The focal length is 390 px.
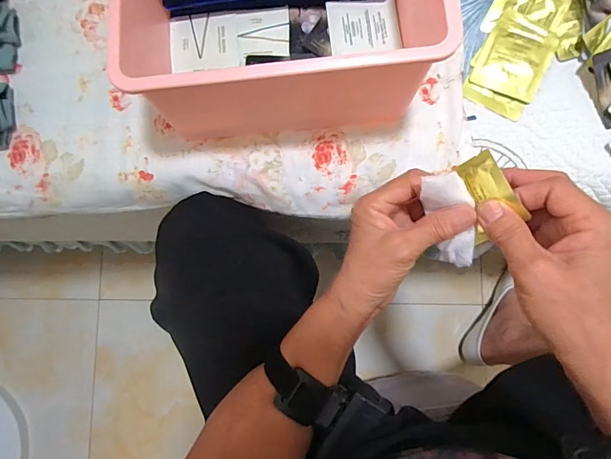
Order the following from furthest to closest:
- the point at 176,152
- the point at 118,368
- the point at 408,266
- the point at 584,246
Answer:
the point at 118,368, the point at 176,152, the point at 408,266, the point at 584,246

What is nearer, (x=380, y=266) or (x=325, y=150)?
(x=380, y=266)

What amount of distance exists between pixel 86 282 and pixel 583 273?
1.05m

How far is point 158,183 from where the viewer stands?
366 millimetres

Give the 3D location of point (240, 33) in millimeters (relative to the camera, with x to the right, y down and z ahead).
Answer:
(-62, -184, 372)

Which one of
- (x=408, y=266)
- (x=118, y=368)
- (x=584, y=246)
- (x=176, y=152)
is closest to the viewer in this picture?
(x=584, y=246)

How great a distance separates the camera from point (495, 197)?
0.29 meters

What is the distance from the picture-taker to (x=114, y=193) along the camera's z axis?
0.38 metres

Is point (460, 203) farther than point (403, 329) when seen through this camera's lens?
No

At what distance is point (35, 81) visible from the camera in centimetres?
38.5

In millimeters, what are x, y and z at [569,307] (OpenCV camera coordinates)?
(158, 47, 242)

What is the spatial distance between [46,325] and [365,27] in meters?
0.87

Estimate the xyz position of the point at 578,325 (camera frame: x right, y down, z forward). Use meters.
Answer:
(0.163, 0.057, 0.242)

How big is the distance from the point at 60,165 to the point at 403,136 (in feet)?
1.07

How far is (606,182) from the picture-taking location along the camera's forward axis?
383 millimetres

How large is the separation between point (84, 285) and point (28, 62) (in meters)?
0.72

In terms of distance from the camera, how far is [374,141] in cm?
36.9

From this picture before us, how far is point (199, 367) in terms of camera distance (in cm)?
38.4

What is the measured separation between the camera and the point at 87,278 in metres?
0.99

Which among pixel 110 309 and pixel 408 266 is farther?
pixel 110 309

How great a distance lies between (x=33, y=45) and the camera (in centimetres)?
39.2

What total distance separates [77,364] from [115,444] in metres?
0.19

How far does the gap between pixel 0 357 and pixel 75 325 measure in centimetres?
14.6
